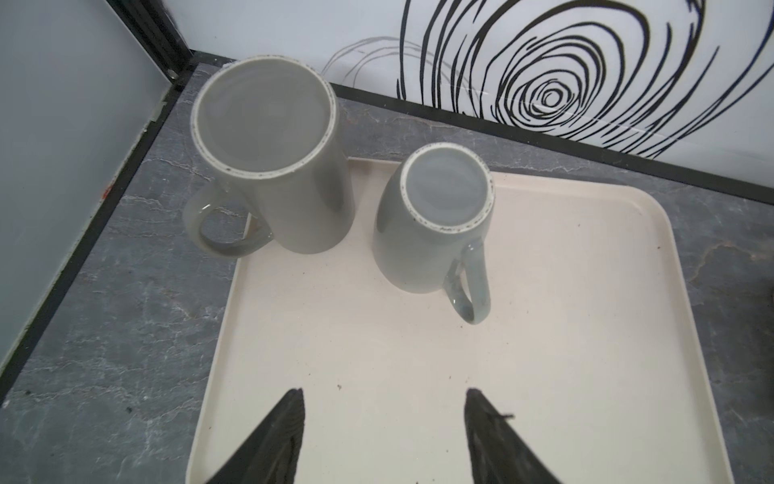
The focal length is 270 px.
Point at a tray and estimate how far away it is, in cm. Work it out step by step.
Position in the image: (544, 335)
Endpoints: (223, 321), (694, 321)
Apparent size = 694 − 223 = 471 px
Real size ≈ 38.4 cm
Distance from the camera = focal length × real size / apparent size = 270 × 38.4 / 471 = 22.0 cm
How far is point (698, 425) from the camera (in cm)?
20.9
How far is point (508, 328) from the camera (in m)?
0.227
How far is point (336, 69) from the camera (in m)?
0.311
